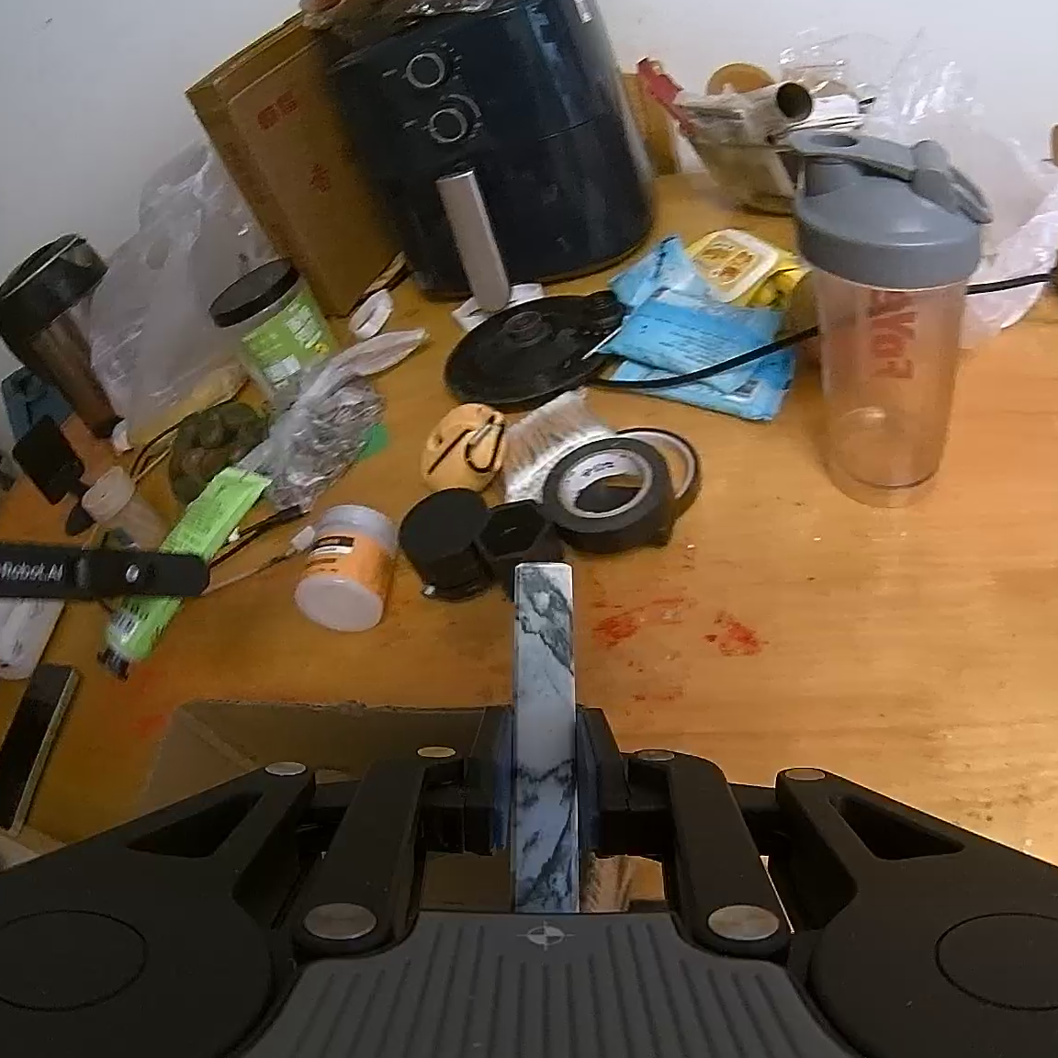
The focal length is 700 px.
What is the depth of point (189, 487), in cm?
56.7
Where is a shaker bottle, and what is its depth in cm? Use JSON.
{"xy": [891, 221], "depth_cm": 23.2}
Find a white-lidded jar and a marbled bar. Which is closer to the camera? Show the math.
White-lidded jar: pixel (350, 561), depth ≈ 40.4 cm
Marbled bar: pixel (544, 785), depth ≈ 12.0 cm
Compare the depths: 12.0 < 40.4
Answer: marbled bar
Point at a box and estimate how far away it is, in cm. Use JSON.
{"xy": [268, 113], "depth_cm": 51.3}
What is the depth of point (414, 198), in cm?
53.4
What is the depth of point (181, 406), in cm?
64.5
